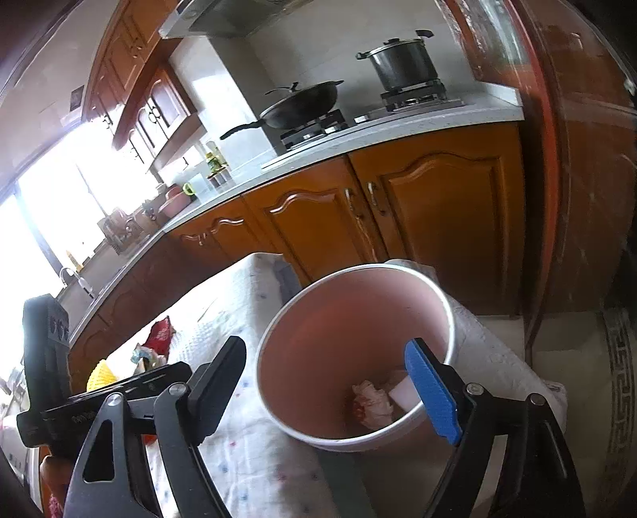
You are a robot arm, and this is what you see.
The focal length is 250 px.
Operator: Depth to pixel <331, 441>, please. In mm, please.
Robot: It's about 148 mm away.
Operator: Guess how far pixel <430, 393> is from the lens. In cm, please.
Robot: Pixel <430, 393> sits about 8.4 cm away.
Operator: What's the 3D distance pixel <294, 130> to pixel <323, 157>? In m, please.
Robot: They're about 0.378 m apart.
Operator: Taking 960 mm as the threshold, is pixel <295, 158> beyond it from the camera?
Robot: No.
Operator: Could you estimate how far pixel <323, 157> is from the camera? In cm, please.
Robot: Pixel <323, 157> sits about 61.9 cm away.
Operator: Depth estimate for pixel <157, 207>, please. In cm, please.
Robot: Its depth is about 168.0 cm.
